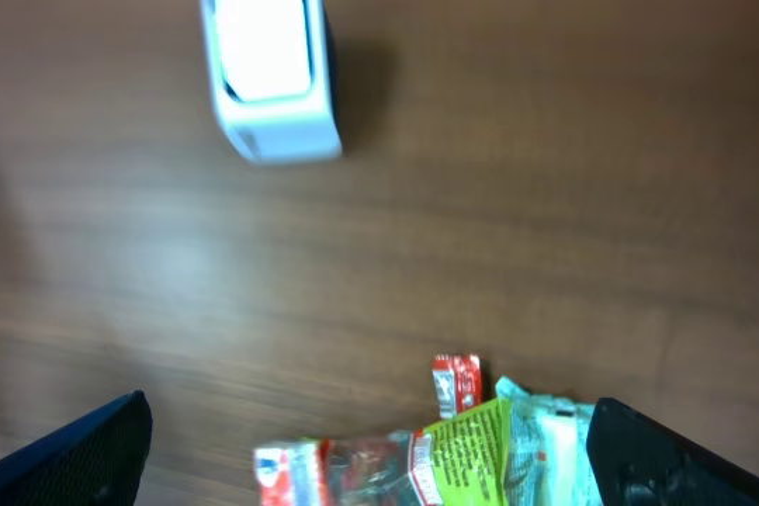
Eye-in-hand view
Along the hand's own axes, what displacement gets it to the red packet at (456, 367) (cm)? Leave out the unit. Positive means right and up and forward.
(6.2, -14.3, 19.5)
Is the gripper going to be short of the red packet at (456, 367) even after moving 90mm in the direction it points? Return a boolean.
true
